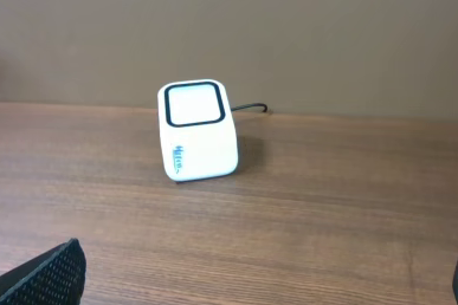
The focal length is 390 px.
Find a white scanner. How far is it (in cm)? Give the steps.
Location: (198, 132)
Endpoints: (160, 134), (233, 124)
Size in pixels = sqrt((233 - 160)**2 + (134 - 124)**2) = 74 px
True size ~ 8.8 cm
Depth = focal length * true size / size in pixels = 390 * 8.8 / 74 = 46.4 cm
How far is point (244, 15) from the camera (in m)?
0.593
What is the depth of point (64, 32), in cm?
65.3
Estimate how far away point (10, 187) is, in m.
0.471
